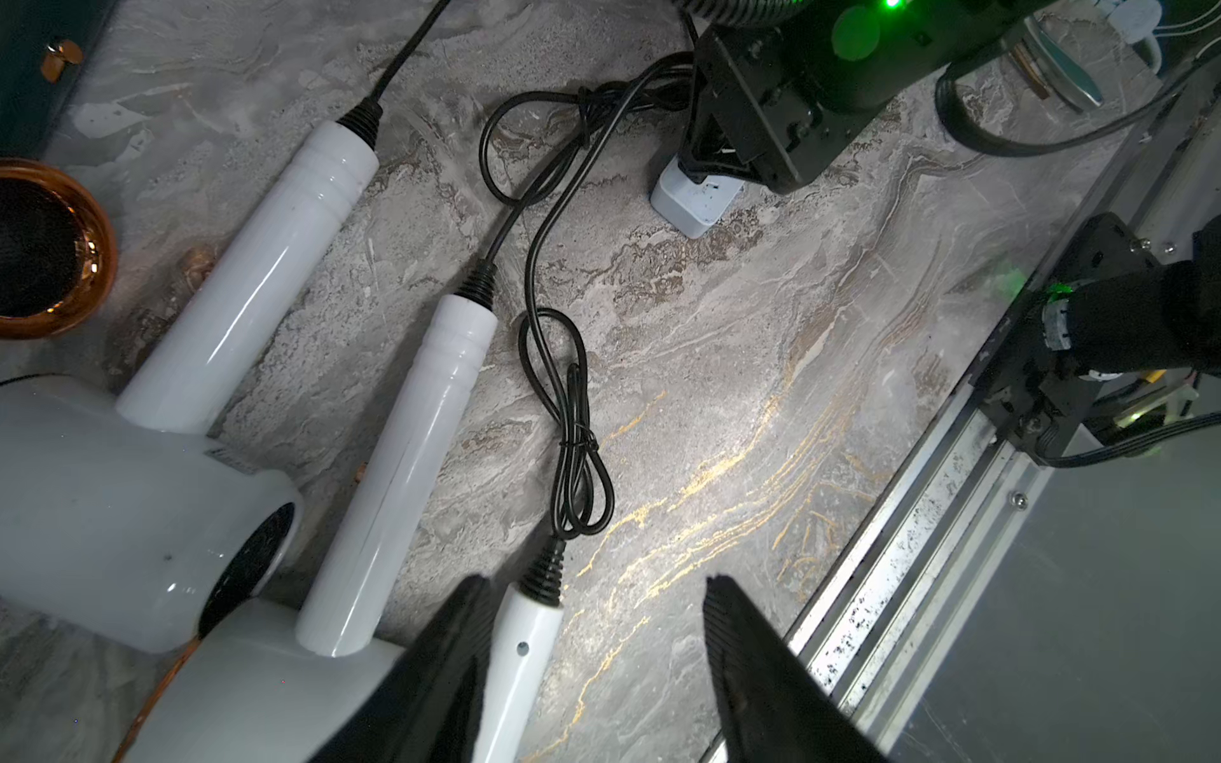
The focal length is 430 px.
Q1. How wide does the hand have to open to take the white handle at (345,602) (inches)? Return JSON.
A1. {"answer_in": 1.3}

Q2. how far away is the white handle at (345,602) from the camera in this shot
I need it in inches. Return JSON.
A2. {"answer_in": 7.6}

